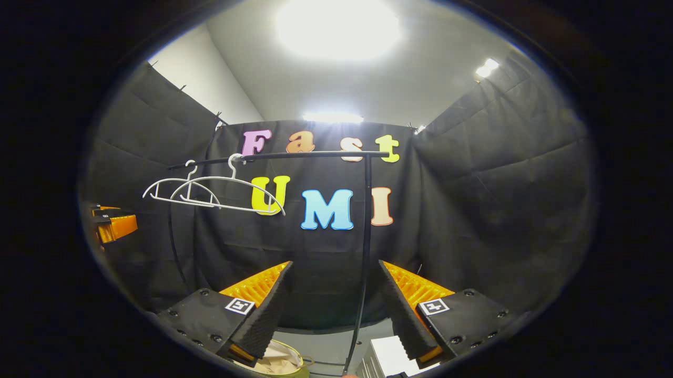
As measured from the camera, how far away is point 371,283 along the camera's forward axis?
966 millimetres

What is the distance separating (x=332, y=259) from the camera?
987mm

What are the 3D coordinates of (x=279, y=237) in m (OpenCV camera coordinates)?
(-0.374, 0.323, 0.996)

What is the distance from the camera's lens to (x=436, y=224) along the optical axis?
0.896 m

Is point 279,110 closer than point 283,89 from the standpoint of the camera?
No

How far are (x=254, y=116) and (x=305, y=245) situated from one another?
2.837 meters

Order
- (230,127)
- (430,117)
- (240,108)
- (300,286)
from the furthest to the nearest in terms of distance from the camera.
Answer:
1. (430,117)
2. (240,108)
3. (230,127)
4. (300,286)

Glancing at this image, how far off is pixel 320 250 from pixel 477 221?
91.2 cm

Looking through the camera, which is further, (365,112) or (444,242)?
(365,112)

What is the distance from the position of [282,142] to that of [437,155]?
113.4 cm

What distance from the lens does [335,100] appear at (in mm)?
2399

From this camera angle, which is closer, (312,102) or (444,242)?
(444,242)

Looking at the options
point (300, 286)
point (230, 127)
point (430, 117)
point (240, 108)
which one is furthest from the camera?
point (430, 117)

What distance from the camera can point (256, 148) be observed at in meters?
1.188

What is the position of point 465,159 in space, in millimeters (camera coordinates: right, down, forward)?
(657, -195, 677)

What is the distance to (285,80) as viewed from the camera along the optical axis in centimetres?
191.4

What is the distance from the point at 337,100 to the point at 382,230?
2.430 meters

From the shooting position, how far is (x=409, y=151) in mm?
1237

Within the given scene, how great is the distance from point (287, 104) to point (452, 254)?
125.21 inches

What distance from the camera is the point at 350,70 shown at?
172.6 cm

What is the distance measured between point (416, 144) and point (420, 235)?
0.803 m

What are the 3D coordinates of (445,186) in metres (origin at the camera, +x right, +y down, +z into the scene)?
(0.649, -0.044, 0.882)

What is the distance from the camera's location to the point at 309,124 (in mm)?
1293
